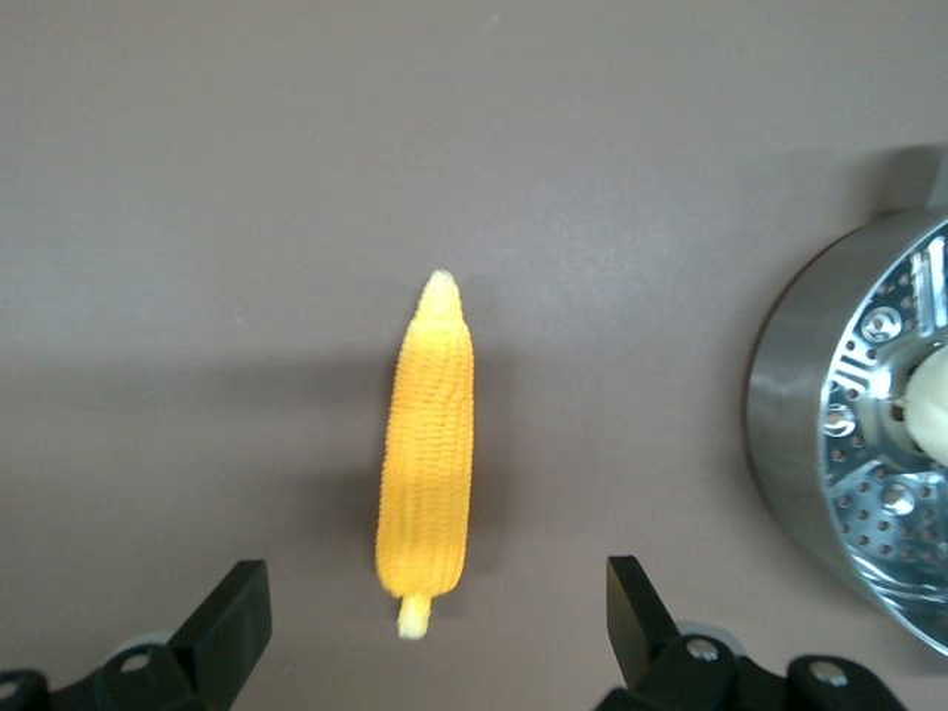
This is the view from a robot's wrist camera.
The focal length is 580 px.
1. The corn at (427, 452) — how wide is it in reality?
4.8cm
